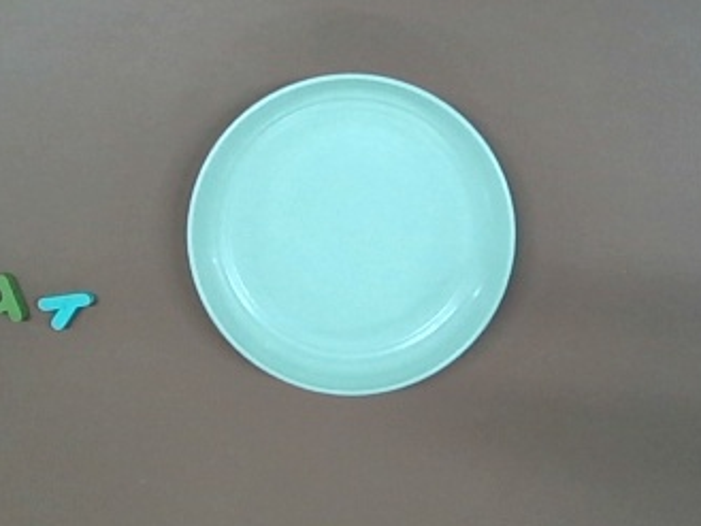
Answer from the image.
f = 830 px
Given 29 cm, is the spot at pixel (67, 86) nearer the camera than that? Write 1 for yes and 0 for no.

0

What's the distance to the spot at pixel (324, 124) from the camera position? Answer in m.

0.500 m

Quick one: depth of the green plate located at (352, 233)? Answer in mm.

517 mm

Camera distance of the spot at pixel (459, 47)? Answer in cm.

49.7 cm

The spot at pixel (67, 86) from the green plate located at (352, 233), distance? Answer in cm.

19.9 cm

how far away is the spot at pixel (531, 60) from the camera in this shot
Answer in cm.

49.8 cm

